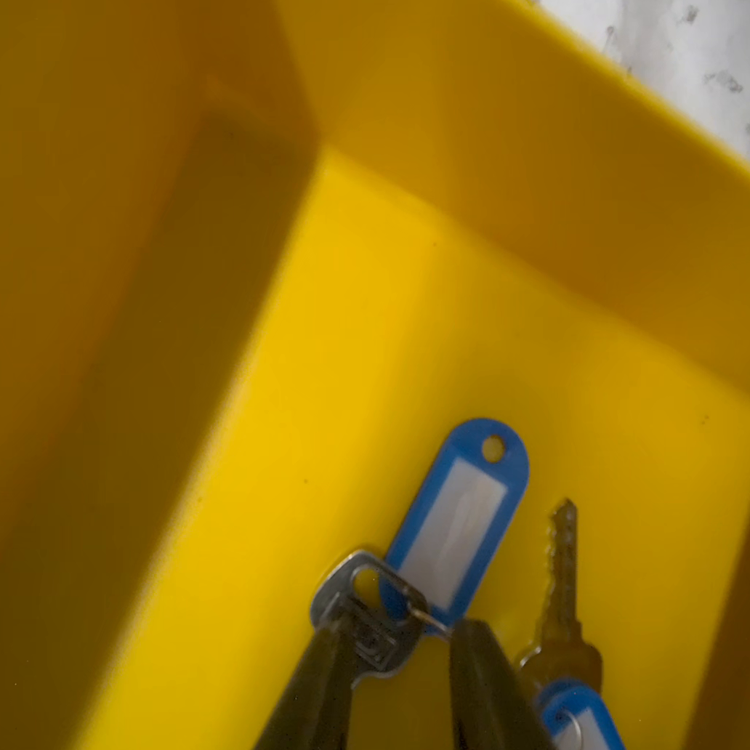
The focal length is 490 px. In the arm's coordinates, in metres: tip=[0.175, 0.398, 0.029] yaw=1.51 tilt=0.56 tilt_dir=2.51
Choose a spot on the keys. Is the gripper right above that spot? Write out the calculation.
Keys: at (384, 646)
Where the gripper would land: (374, 627)
Gap right in the picture ≈ 0.002 m
Gap up in the picture ≈ -0.004 m
Picture right, in the arm's axes = (cos(yaw), sin(yaw)) = (cos(1.51), sin(1.51)) = (0.061, 0.998)
Picture up, in the arm's axes = (-sin(yaw), cos(yaw)) = (-0.998, 0.061)
Move = gap right × picture right + gap up × picture up = 0.002 × (0.061, 0.998) + (-0.004) × (-0.998, 0.061) = (0.004, 0.002) m
Target = tip + move = (0.175, 0.398) + (0.004, 0.002) = (0.179, 0.400) m
Distance to move = √(0.004² + 0.002²) = 0.004 m
Lined up (within 0.02 m)? 0.004 < 0.02, so yes
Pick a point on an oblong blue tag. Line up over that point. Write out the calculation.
Oblong blue tag: at (457, 527)
Where the gripper would land: (374, 627)
Gap right in the picture ≈ 0.020 m
Gap up in the picture ≈ 0.019 m
Picture right, in the arm's axes = (cos(yaw), sin(yaw)) = (cos(1.51), sin(1.51)) = (0.061, 0.998)
Picture up, in the arm's axes = (-sin(yaw), cos(yaw)) = (-0.998, 0.061)
Move = gap right × picture right + gap up × picture up = 0.020 × (0.061, 0.998) + 0.019 × (-0.998, 0.061) = (-0.018, 0.021) m
Target = tip + move = (0.175, 0.398) + (-0.018, 0.021) = (0.157, 0.419) m
Distance to move = √((-0.018)² + 0.021²) = 0.028 m
Lined up already (within 0.02 m)? 0.028 ≥ 0.02, so no
